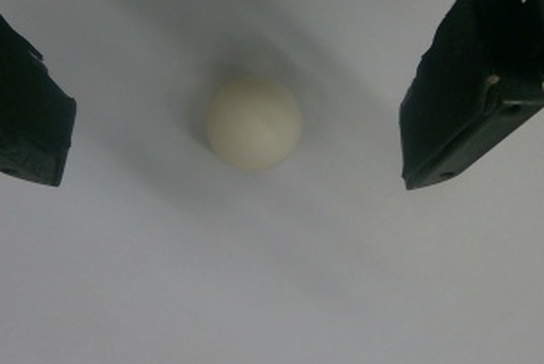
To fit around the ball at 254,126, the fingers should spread 3.9 cm.
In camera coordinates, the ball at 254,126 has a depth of 14.9 cm.
